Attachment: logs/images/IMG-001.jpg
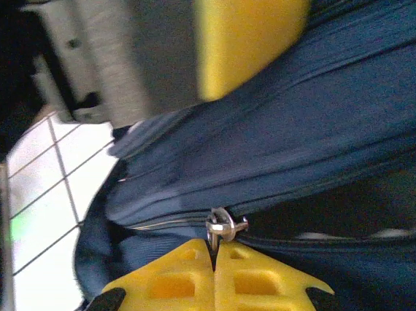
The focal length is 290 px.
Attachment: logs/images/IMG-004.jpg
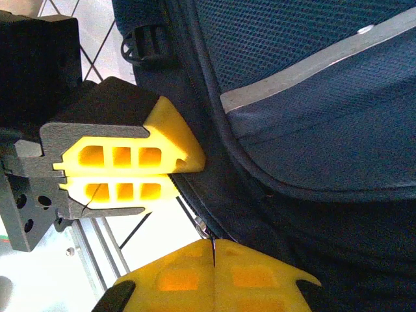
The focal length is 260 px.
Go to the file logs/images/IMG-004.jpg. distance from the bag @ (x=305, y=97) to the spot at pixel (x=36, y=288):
45.5 cm.
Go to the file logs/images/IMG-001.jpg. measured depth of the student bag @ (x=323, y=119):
8.1 cm.
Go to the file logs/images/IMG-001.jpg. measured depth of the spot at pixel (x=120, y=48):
7.4 cm.
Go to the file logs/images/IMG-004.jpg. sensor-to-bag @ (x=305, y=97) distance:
9.8 cm.
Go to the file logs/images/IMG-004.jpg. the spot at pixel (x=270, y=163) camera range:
10.9 cm.
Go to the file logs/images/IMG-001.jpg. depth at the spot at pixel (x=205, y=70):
7.8 cm.
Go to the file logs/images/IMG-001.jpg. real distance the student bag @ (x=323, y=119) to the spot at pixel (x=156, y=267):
6.0 cm.
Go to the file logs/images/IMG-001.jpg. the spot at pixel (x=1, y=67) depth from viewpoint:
7.3 cm.
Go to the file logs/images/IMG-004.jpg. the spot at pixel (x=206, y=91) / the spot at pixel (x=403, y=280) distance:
11.1 cm.
